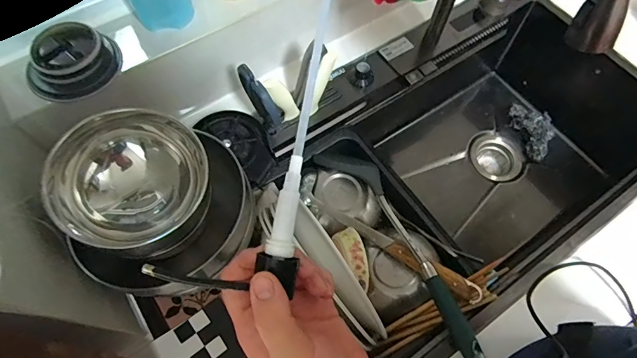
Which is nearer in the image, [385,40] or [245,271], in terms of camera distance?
[245,271]

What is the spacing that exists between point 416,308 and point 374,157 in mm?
248

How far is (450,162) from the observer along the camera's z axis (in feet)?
2.713

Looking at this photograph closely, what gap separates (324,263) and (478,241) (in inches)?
33.96

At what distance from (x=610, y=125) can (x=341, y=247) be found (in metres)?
0.626

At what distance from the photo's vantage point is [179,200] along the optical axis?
41.6 centimetres

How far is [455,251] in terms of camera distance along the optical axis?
590mm

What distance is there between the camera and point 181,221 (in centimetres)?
41.5

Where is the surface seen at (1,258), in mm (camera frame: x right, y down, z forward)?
(-306, 76, 379)

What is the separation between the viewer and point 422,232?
619 mm

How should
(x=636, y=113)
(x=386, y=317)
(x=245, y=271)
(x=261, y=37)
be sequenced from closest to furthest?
(x=245, y=271), (x=386, y=317), (x=261, y=37), (x=636, y=113)

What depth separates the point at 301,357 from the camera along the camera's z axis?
0.799ft

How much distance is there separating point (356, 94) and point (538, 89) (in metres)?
0.456

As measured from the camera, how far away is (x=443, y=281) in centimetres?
51.8

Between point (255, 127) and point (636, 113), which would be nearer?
point (255, 127)

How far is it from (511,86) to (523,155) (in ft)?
0.560

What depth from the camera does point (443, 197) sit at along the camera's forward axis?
2.663 feet

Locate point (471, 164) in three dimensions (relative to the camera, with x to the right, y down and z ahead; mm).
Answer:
(323, -30, 830)

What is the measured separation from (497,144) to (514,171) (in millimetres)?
70

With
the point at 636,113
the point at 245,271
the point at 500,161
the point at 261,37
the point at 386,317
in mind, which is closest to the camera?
the point at 245,271

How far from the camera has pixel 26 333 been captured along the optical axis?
0.866 ft

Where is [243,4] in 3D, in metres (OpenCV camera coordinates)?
(-0.111, -0.259, 0.584)

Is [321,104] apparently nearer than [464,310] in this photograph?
No
